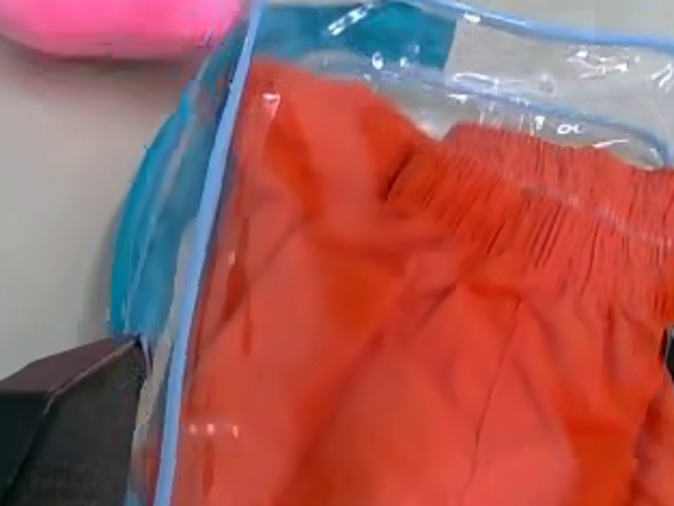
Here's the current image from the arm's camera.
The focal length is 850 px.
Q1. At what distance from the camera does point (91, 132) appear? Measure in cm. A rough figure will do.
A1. ~28 cm.

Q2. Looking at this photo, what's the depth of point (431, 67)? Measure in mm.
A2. ~318 mm.

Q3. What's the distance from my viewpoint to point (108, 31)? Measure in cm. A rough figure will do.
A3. ~26 cm.

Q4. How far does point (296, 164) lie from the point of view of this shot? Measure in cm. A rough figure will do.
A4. ~25 cm.

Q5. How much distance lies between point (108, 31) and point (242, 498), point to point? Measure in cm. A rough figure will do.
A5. ~15 cm.

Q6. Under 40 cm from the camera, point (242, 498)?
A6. Yes.

